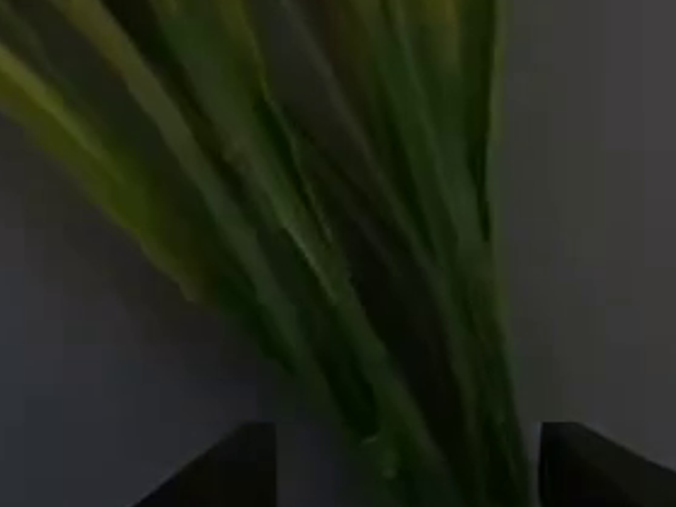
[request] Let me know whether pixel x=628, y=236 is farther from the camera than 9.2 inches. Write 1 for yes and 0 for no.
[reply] 0
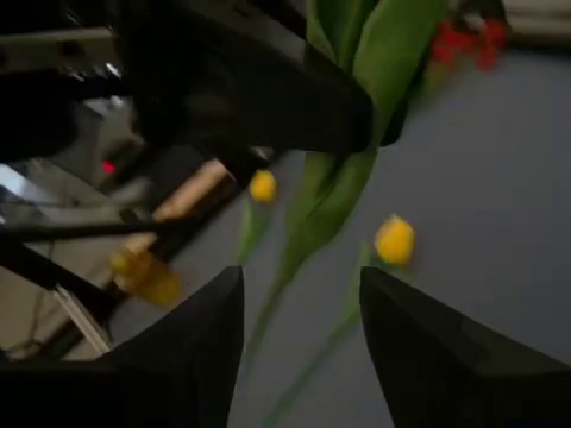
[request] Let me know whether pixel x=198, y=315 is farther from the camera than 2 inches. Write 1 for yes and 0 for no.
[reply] 1
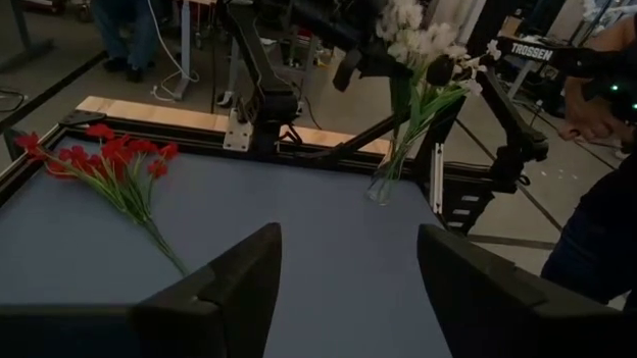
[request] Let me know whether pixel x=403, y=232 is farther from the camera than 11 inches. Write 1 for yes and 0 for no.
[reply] 1
